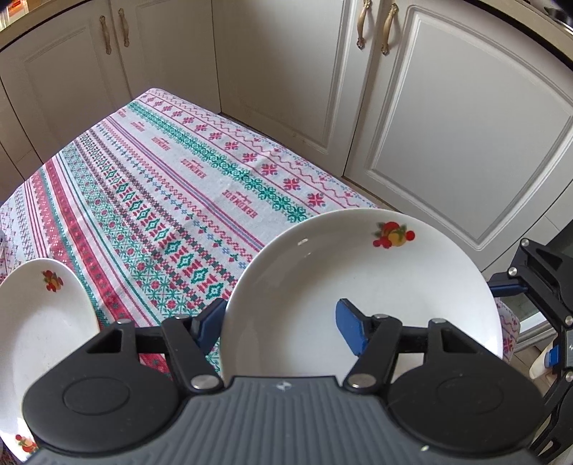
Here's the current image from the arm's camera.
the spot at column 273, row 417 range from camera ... 5 cm.
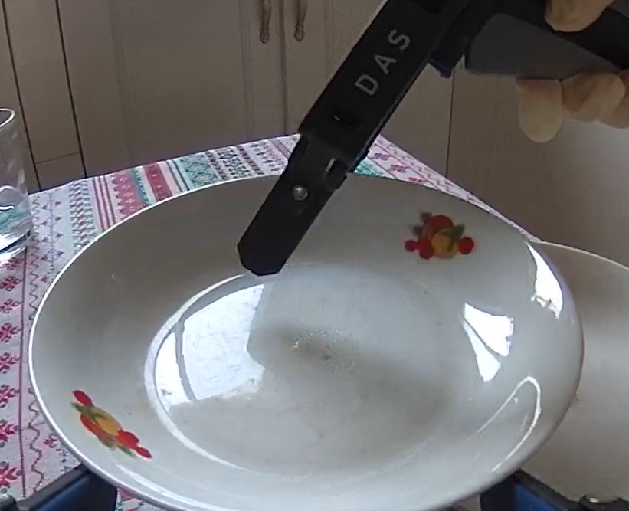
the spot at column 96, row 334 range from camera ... 18 cm.
